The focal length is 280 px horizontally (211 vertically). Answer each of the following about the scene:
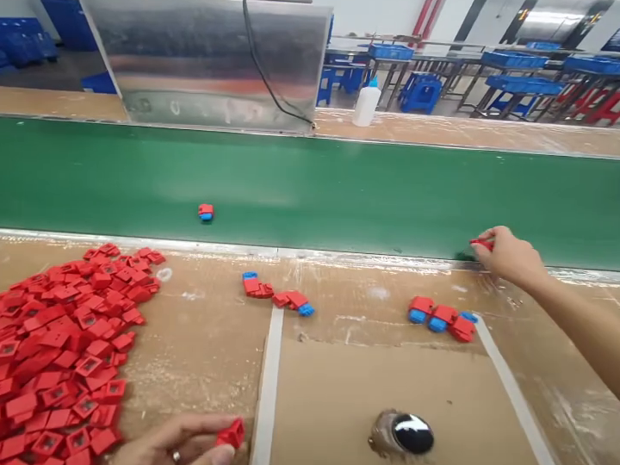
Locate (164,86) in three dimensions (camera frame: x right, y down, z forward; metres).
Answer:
(-0.425, -0.560, 0.728)

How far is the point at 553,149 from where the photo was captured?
104.0cm

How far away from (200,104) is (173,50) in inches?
7.03

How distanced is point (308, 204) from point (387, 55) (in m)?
3.025

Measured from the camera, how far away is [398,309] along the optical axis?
408mm

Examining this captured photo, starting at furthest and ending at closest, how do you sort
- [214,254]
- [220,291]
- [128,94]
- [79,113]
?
[79,113]
[128,94]
[214,254]
[220,291]

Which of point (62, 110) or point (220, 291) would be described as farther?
point (62, 110)

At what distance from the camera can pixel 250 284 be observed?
1.264 ft

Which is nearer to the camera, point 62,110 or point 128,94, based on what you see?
point 128,94

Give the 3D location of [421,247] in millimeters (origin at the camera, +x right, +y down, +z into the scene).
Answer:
(385, 69, 1014)

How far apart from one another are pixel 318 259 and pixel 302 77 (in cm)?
69.1

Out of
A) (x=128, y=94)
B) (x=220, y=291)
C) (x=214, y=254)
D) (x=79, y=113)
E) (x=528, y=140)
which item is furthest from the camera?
(x=528, y=140)

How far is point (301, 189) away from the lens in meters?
0.936

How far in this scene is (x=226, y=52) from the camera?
0.655 m

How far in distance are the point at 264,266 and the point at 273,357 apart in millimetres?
162

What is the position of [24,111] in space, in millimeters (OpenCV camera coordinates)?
(-1012, -567, 840)

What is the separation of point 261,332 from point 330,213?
2.257ft

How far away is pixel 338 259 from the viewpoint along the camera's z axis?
1.543 ft

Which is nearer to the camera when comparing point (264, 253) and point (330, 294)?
point (330, 294)

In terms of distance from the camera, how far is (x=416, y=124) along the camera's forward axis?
1.096 metres

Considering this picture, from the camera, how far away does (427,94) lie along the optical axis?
351.4 cm

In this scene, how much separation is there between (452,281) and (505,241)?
0.357 feet

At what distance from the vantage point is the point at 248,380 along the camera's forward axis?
0.308m
